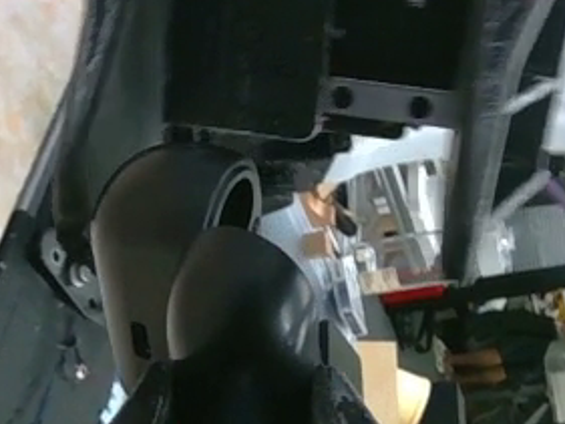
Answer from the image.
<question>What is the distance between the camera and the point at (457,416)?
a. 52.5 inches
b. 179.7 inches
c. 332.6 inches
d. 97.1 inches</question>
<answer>b</answer>
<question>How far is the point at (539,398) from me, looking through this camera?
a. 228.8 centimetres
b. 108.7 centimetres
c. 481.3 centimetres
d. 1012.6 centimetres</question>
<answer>c</answer>
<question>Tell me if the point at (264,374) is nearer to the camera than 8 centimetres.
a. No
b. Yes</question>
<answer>a</answer>
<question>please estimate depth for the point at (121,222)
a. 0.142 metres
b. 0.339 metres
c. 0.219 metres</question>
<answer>a</answer>
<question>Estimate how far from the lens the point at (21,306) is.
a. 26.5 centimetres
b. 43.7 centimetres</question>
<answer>b</answer>
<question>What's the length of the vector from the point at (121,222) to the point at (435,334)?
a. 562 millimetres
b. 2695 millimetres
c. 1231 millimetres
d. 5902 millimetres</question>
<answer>d</answer>
